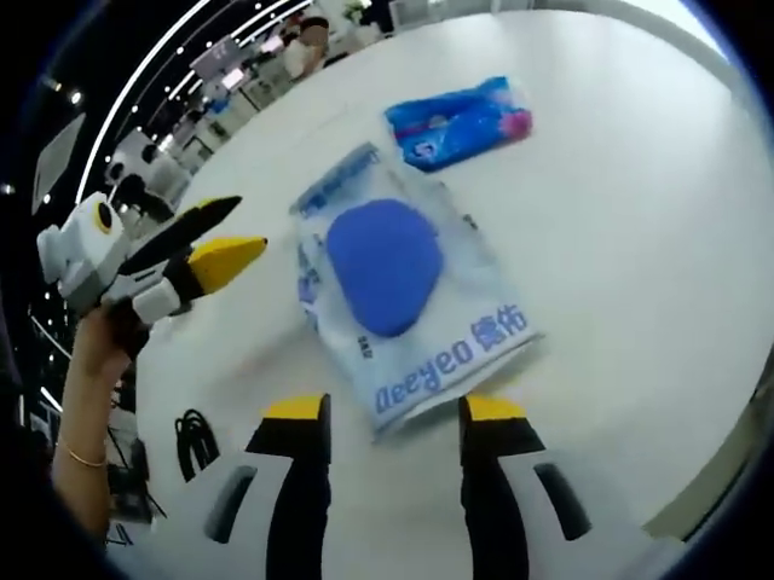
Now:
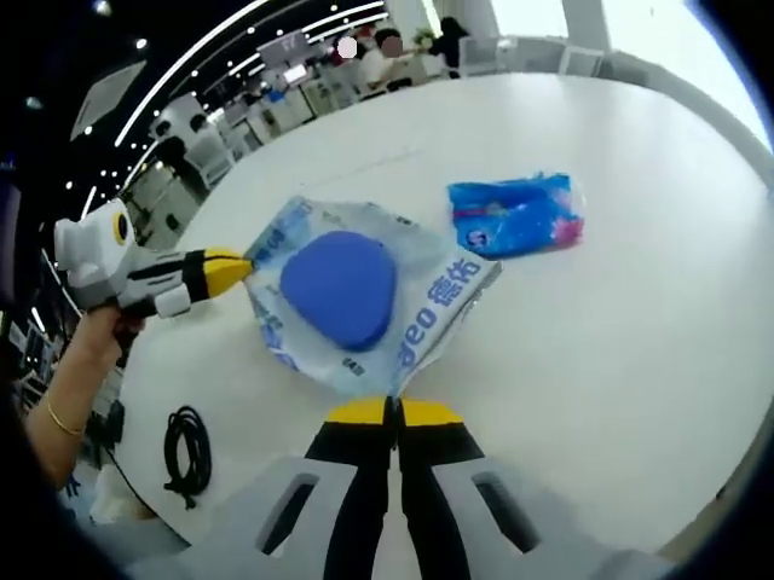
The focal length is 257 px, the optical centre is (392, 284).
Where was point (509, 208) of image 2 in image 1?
[451, 118]
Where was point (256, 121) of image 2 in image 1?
[206, 134]
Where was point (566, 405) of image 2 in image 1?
[564, 283]
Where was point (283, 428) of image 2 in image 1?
[275, 390]
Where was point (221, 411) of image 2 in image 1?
[219, 397]
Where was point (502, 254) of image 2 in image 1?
[451, 159]
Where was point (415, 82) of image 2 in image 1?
[354, 52]
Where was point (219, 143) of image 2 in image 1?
[175, 167]
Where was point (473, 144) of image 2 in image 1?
[410, 83]
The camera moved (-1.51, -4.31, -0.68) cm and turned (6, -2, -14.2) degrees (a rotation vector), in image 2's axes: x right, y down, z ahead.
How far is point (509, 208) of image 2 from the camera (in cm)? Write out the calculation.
Same point in image 1: (451, 118)
Lens distortion: too large to triangulate
Estimated depth: about 21.7 cm
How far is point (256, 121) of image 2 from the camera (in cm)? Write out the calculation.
Same point in image 1: (206, 134)
Lens distortion: too large to triangulate
Estimated depth: about 270.0 cm
